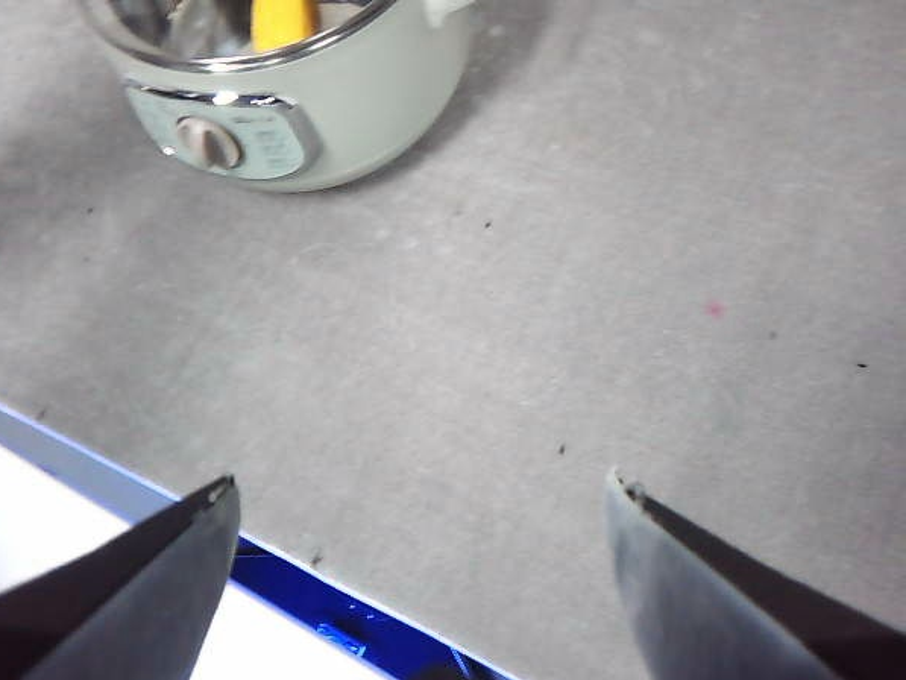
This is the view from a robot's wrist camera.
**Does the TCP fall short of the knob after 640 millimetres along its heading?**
no

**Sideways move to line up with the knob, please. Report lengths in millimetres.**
In the left-right direction, the knob is displaced from the claw by 132 millimetres left.

